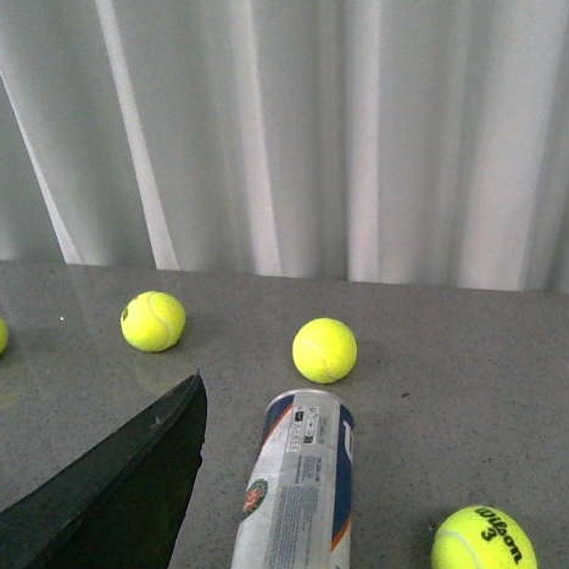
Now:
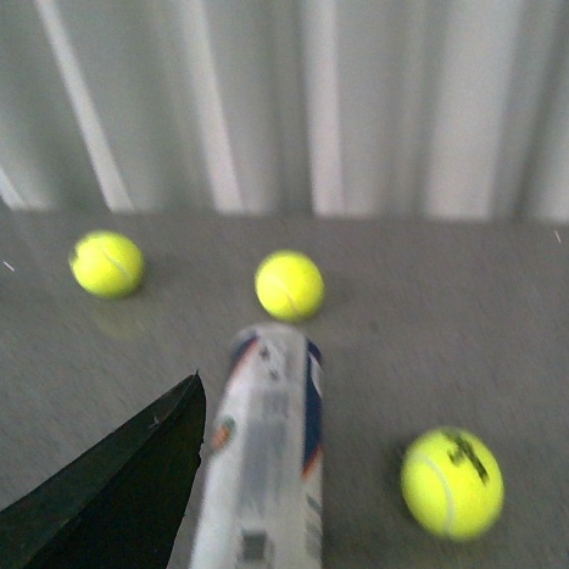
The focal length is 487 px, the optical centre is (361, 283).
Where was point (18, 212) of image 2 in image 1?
[73, 265]
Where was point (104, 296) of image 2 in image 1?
[146, 350]
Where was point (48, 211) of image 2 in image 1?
[100, 265]
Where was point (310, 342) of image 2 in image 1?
[343, 407]
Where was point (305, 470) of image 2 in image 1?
[334, 541]
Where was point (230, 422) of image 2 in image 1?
[264, 486]
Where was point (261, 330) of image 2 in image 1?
[296, 393]
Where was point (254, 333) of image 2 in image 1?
[288, 395]
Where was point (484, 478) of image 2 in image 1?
[517, 559]
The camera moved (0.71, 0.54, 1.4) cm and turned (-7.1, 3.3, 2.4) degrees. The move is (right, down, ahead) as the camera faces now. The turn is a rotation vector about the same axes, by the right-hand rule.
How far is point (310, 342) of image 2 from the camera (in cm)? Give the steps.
In image 1: (343, 407)
Lens distortion: small
With the camera's turn undone = (343, 407) rotated by (7.1, -3.3, -2.4) degrees = (319, 346)
Parallax in x = 319 − 310 = 9 px, too small to triangulate
Depth by eye ≈ 40.7 cm
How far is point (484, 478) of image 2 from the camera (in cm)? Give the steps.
In image 1: (517, 559)
Lens distortion: small
With the camera's turn undone = (517, 559) rotated by (7.1, -3.3, -2.4) degrees = (488, 475)
Parallax in x = 488 − 484 = 4 px, too small to triangulate
Depth by eye ≈ 31.4 cm
